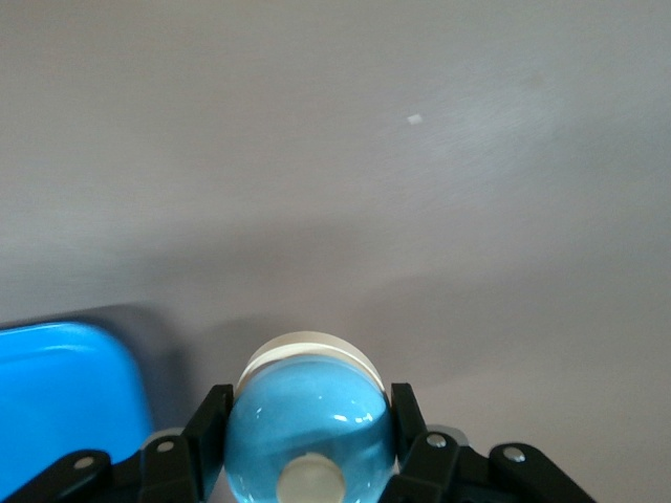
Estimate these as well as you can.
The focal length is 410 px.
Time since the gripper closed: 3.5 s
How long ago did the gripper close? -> 3.5 s
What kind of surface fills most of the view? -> It is a plain, smooth, greyish surface.
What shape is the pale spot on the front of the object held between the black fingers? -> Round
Can you tell how far the spot at (309, 424) is from the camera? In mm, please. Roughly is fine. Answer in a sentence. -> Relative to the camera, the spot at (309, 424) sits at a depth of 120 millimetres.
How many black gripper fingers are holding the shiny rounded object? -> Two black fingers are holding it.
